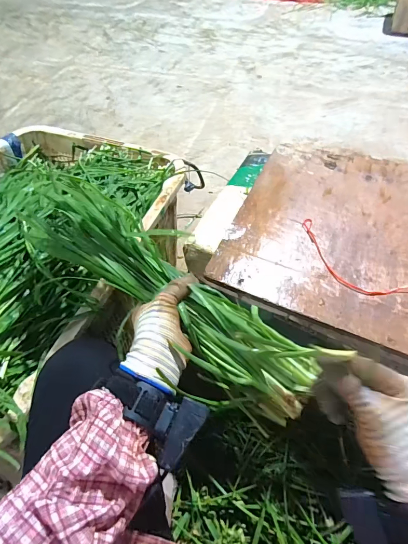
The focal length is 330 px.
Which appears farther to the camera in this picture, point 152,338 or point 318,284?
point 318,284

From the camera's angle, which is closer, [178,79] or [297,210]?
[297,210]

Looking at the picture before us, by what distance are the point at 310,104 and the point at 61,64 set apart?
1471mm

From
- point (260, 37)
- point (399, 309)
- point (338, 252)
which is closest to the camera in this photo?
point (399, 309)

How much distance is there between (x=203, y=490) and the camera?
62.5 centimetres

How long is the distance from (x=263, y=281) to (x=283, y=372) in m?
0.17

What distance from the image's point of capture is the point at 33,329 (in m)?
0.51

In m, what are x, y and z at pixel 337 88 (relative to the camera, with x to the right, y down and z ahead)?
(0.731, -1.007, 1.810)

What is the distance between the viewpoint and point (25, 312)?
1.636 feet

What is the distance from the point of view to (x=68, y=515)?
0.26 metres

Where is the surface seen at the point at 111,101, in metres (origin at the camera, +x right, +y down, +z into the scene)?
(-0.473, -0.875, 1.693)

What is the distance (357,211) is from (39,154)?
0.78 metres

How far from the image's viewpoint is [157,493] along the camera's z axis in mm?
573

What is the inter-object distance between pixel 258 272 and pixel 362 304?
163 millimetres

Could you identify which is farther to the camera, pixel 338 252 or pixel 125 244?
pixel 338 252

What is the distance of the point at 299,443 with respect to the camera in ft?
2.04

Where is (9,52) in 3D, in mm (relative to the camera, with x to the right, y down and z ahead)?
(-1229, -1387, 2085)

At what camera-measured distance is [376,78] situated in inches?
74.13

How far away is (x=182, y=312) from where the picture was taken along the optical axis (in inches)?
15.58

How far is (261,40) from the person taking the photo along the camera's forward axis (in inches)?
88.24

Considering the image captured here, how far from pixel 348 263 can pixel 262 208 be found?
182 mm

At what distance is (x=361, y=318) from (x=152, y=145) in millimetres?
1288

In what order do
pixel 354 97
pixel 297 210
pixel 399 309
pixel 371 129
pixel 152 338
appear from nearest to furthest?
pixel 152 338
pixel 399 309
pixel 297 210
pixel 371 129
pixel 354 97
